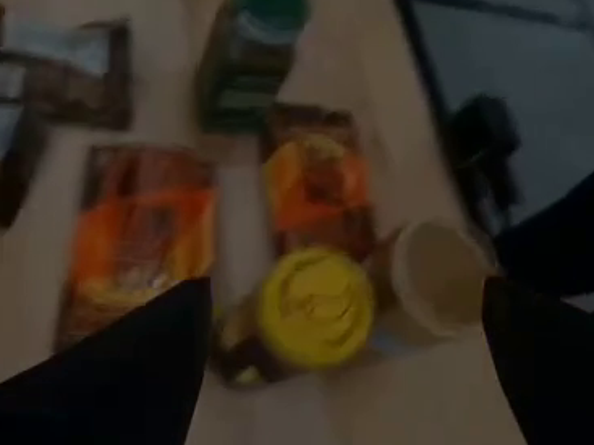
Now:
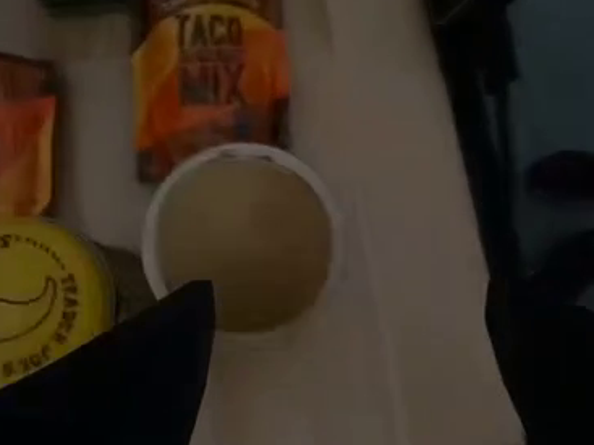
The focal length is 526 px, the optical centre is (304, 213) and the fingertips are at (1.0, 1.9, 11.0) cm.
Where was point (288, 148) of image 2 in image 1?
[372, 244]
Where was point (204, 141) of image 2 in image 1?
[323, 231]
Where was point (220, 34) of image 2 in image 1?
[325, 158]
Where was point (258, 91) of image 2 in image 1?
[351, 200]
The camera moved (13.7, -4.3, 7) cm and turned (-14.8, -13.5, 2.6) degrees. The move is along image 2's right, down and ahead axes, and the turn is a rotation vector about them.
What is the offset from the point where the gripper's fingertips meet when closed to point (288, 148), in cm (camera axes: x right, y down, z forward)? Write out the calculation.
Same point in image 1: (372, 244)
Lens distortion: small
Corrected for the turn = (372, 244) rotated by (14.8, 13.5, -2.6) degrees = (506, 97)
Disparity in x = 506 - 288 = 218 px
Pixels from centre = 506 - 304 = 202 px
Depth = (focal length * move right - pixels from centre * move ahead) / disparity = (526 * 13.7 - 202 * 7) / 218 = (7206.2 - 1414) / 218 = 5792.2 / 218 = 26.6 cm
Right of the camera = (x - centre x) * depth / focal length = (288 - 304) * 26.6 / 526 = -0.8 cm
Down from the camera = (y - centre y) * depth / focal length = (148 - 213) * 26.6 / 526 = -3.3 cm
From the fingertips = (right, down, depth) - fingertips = (-0.8, -3.3, 26.6) - (1.0, 1.9, 11.0) = (-1.8, -5.2, 15.6) cm
Would the fingertips close on that exact spot? no
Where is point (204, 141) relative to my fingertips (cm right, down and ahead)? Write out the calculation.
Same point in image 1: (323, 231)
Lens distortion: small
Corrected for the turn = (323, 231) rotated by (14.8, 13.5, -2.6) degrees = (451, 87)
Disparity in x = 451 - 204 = 247 px
Pixels from centre = 451 - 304 = 147 px
Depth = (focal length * move right - pixels from centre * move ahead) / disparity = (526 * 13.7 - 147 * 7) / 247 = (7206.2 - 1029) / 247 = 6177.2 / 247 = 25.0 cm
Right of the camera = (x - centre x) * depth / focal length = (204 - 304) * 25.0 / 526 = -4.8 cm
Down from the camera = (y - centre y) * depth / focal length = (141 - 213) * 25.0 / 526 = -3.4 cm
From the fingertips = (right, down, depth) - fingertips = (-4.8, -3.4, 25.0) - (1.0, 1.9, 11.0) = (-5.8, -5.3, 14.0) cm
Would the fingertips close on that exact spot? no
